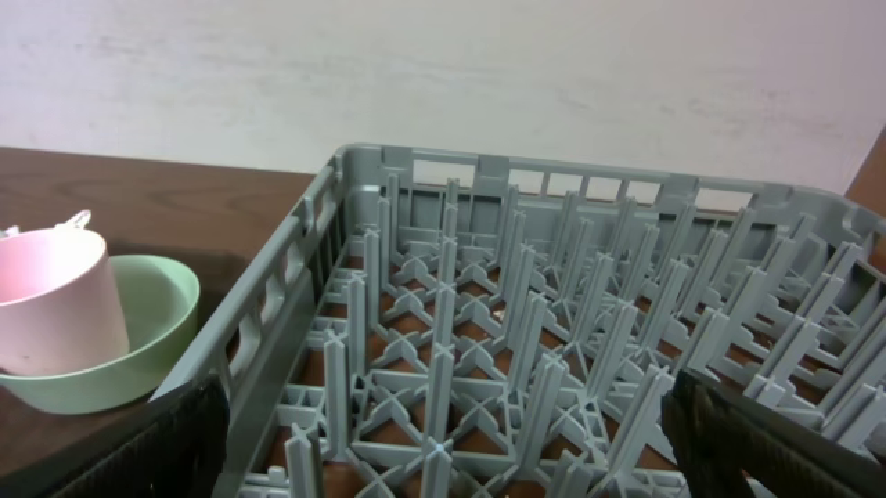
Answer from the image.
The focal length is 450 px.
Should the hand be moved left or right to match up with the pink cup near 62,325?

Going by the photo, left.

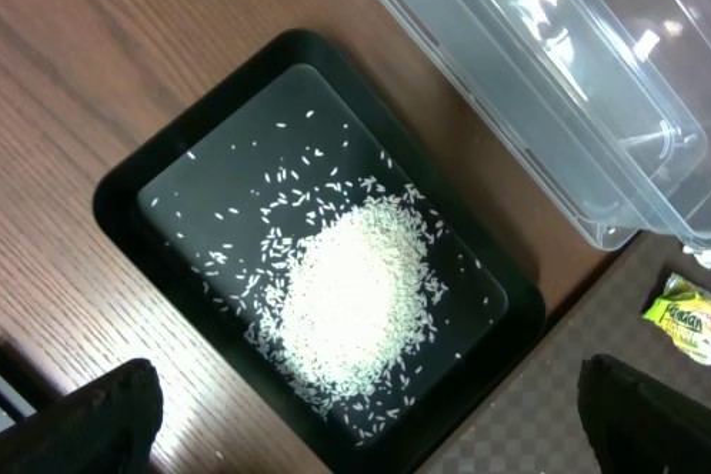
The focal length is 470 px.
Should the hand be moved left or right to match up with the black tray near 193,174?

Going by the photo, left.

